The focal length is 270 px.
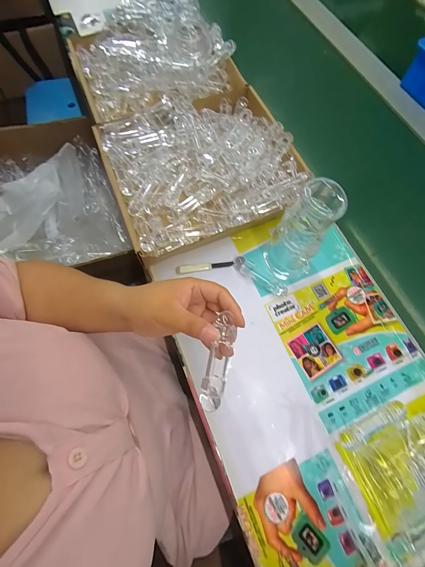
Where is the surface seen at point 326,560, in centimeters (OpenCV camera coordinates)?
(13.3, 31.4, 34.6)

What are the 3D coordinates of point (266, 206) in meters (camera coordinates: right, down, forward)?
(0.091, -0.130, 0.433)

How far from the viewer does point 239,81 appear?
507mm

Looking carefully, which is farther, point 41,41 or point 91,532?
point 41,41

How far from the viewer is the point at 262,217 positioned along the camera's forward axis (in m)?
0.420

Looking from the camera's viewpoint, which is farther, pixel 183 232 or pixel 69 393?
pixel 183 232

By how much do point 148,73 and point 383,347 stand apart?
2.150ft

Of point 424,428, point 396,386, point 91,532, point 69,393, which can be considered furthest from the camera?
point 396,386

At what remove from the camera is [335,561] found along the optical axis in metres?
0.346

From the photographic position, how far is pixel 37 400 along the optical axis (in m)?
0.240

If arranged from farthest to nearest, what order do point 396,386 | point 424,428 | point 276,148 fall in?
point 276,148, point 396,386, point 424,428

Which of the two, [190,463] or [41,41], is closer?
[190,463]

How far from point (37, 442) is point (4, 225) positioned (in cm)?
59.8

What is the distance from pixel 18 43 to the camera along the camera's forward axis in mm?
848

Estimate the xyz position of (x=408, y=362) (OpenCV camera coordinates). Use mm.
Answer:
(290, 112, 407)

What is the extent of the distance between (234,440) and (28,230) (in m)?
0.626

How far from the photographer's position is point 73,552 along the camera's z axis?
0.687 ft

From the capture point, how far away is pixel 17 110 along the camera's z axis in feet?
3.476

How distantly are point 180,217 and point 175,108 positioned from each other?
199 millimetres

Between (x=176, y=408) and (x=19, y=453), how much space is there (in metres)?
0.251

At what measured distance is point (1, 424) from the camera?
213 mm

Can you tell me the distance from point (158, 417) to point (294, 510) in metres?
0.203

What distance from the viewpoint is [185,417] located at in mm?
477
